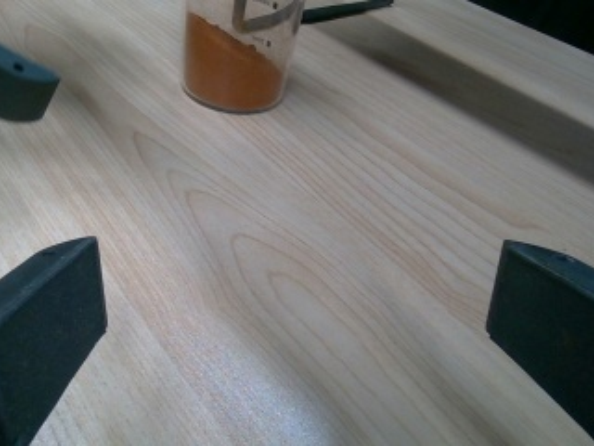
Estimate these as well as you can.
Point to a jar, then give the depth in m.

(238,56), 0.314 metres

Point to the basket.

I can't tell, because I don't see any basket.

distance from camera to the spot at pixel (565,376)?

0.078 metres, roughly.

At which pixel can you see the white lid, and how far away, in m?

No white lid in view, so I can't say.

